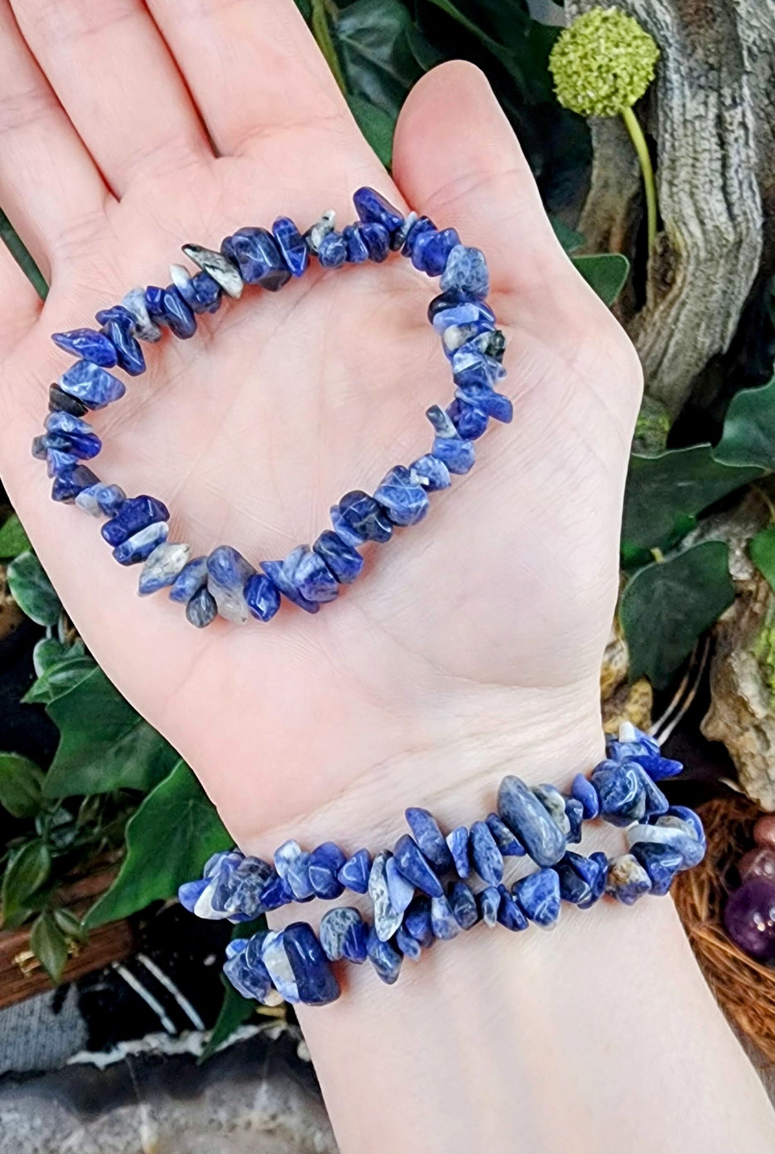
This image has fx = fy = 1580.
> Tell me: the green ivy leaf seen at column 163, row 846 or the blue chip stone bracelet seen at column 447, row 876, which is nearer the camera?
blue chip stone bracelet
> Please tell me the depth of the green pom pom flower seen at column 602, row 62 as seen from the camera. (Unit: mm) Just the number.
266
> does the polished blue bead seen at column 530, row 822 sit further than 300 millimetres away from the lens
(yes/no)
no
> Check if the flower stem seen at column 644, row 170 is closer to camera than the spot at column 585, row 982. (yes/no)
no
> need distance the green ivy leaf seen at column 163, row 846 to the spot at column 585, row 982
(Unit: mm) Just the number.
93
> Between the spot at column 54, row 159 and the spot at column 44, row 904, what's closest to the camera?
spot at column 54, row 159
